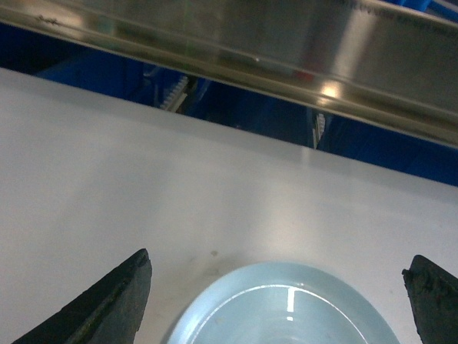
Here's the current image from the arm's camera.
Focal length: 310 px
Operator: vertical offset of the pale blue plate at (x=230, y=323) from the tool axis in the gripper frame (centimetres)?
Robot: down by 13.4
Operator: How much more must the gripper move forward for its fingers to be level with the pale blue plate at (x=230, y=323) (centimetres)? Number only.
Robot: 7.5
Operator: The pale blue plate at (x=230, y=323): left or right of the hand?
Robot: left
